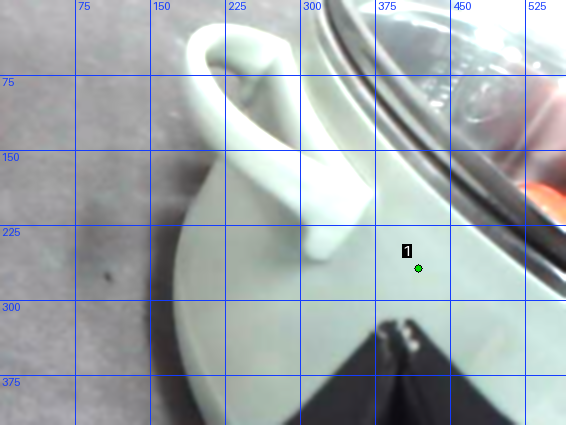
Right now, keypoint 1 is 5 cm from the gripper tips.
